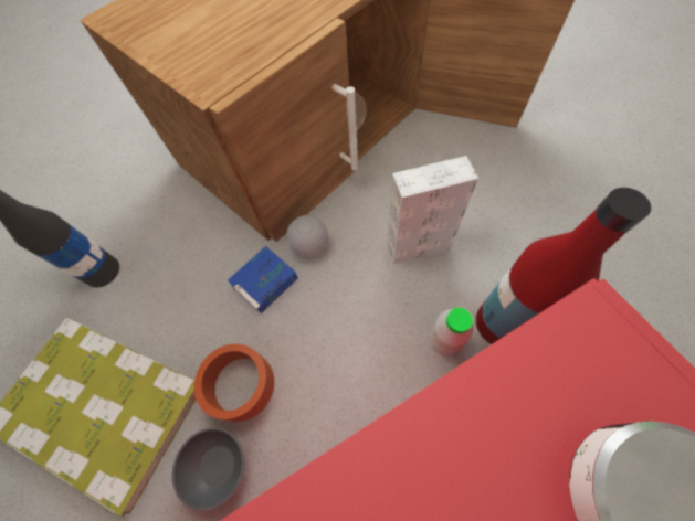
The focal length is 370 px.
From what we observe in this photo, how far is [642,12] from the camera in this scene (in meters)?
0.85

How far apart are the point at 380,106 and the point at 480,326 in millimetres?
479

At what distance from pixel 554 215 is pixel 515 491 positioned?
515mm

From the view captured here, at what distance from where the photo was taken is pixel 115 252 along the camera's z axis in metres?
0.64

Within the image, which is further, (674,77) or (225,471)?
(674,77)

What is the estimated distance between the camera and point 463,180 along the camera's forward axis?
1.456 feet

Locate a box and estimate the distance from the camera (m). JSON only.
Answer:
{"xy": [428, 208], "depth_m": 0.474}

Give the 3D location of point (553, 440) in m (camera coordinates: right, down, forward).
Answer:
(0.132, 0.116, 0.236)

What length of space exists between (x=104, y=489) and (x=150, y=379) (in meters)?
0.14

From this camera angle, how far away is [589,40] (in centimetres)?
82.0

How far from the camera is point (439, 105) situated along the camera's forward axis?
2.380 ft

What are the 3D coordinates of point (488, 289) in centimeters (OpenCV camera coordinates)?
(21.9, 4.5, 56.9)

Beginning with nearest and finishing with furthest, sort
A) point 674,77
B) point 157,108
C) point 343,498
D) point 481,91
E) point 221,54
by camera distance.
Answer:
point 343,498 < point 221,54 < point 157,108 < point 481,91 < point 674,77

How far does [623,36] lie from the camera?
818 millimetres

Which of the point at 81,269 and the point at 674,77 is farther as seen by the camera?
the point at 674,77

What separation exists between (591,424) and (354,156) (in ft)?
1.51

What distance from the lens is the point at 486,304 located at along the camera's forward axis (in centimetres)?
49.7

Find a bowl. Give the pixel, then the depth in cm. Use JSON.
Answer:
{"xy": [208, 468], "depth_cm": 47.6}

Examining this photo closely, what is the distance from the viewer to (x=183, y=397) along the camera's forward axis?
501mm

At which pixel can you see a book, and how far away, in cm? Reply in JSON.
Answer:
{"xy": [95, 414], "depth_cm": 49.8}
